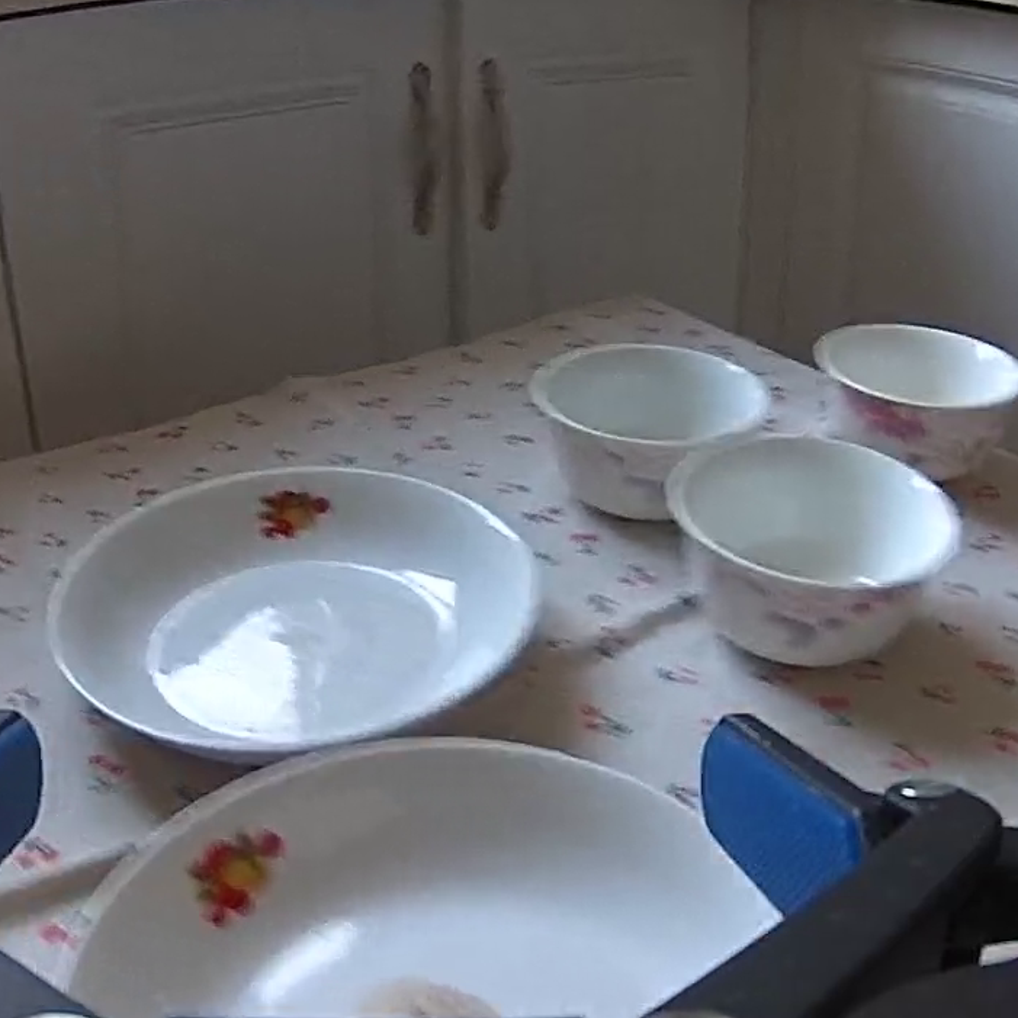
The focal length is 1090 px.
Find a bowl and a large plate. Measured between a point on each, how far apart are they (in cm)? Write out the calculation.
Bowl: pixel (816, 545), depth ≈ 42.2 cm
Large plate: pixel (251, 617), depth ≈ 43.4 cm
Offset across the image ≈ 23.4 cm
Depth offset = 43.4 - 42.2 = 1.2 cm
Distance = sqrt(offset across the image^2 + depth offset^2) = sqrt(23.4^2 + 1.2^2) = 23.4 cm
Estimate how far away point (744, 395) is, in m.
0.493
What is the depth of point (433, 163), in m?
0.863
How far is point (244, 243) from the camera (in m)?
0.808
